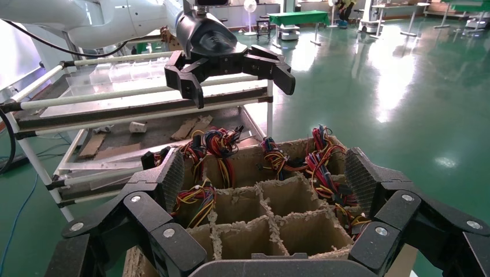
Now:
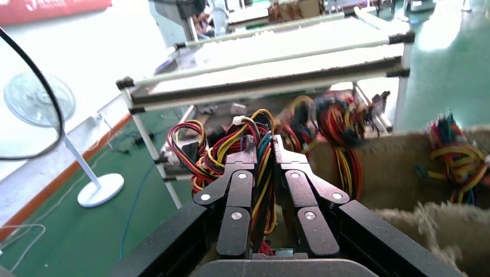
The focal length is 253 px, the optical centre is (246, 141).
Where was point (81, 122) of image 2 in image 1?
out of view
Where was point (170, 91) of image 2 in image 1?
[65, 114]
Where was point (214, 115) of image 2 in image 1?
[111, 133]
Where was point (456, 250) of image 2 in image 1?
[268, 198]
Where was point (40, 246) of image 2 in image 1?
out of view
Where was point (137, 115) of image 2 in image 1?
[25, 139]
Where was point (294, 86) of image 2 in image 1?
[190, 109]
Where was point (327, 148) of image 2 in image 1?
[213, 159]
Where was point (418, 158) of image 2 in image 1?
[260, 160]
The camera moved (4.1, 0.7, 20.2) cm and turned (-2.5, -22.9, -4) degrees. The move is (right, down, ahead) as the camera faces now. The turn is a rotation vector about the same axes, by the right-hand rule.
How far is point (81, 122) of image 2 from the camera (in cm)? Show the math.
In image 1: out of view, so can't triangulate
Depth by eye ≈ 242.9 cm
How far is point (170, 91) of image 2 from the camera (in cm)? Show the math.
In image 1: (65, 114)
Lens distortion: small
Corrected for the turn = (65, 114) rotated by (2.5, 22.9, 4) degrees = (191, 101)
Parallax in x = 191 − 170 = 21 px
Pixels from centre = 191 − 246 = -55 px
Depth = (focal length × move right − pixels from centre × move ahead) / parallax = (253 × 4.1 − (-55) × 20.2) / 21 = (1037.3 − (-1111)) / 21 = 2148.3 / 21 = 102.3 cm
